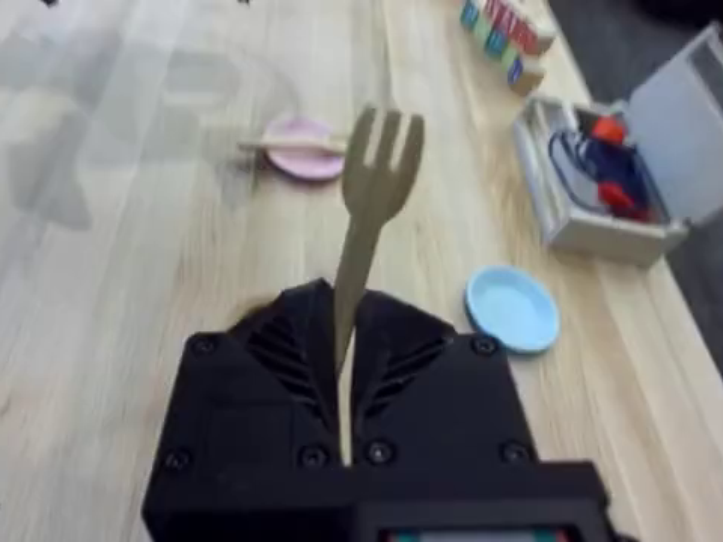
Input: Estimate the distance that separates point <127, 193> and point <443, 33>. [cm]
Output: 46.8 cm
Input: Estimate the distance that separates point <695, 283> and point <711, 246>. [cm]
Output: 25.2 cm
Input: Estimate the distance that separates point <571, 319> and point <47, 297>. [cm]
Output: 39.6 cm
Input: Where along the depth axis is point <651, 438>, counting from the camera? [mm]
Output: 416 mm
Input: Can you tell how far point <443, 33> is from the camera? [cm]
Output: 69.7 cm
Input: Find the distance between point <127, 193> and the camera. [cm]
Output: 41.2 cm
